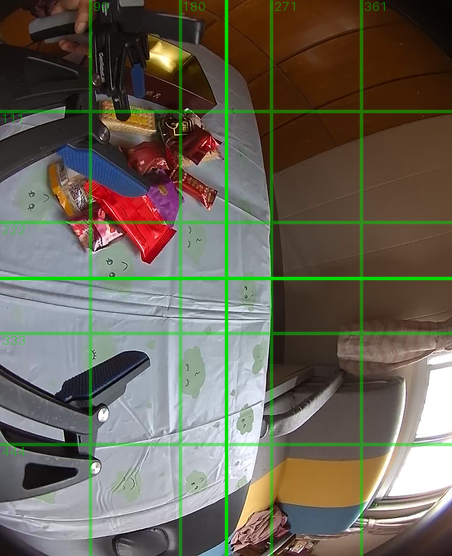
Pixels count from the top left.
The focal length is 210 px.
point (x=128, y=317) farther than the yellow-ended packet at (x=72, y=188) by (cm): 5.4
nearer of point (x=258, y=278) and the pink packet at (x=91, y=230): pink packet at (x=91, y=230)
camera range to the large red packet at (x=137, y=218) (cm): 21.6
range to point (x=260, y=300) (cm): 37.8
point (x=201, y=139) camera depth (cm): 28.6
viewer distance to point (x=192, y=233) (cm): 29.7
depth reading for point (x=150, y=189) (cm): 22.3
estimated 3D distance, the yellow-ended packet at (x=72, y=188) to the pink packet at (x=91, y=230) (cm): 4.9
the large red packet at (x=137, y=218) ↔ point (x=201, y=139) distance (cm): 17.7
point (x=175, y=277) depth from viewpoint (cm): 26.7
